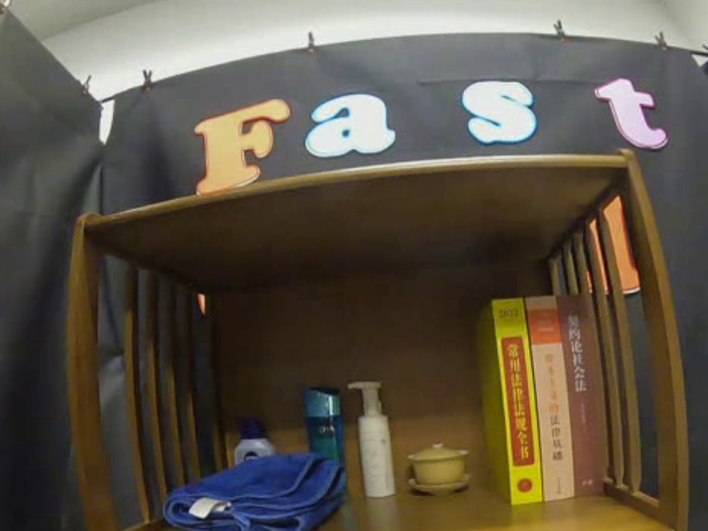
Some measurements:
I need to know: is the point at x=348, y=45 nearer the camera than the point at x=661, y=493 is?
no
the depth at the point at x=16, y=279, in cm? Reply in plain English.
Seen from the camera, the point at x=16, y=279 lies at a depth of 90.6 centimetres.
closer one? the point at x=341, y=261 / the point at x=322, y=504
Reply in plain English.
In this photo, of the point at x=341, y=261 and the point at x=322, y=504, the one closer to the camera is the point at x=322, y=504.
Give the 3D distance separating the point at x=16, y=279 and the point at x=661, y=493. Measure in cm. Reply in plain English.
Going straight from the point at x=16, y=279 to the point at x=661, y=493 covers 117.4 centimetres.
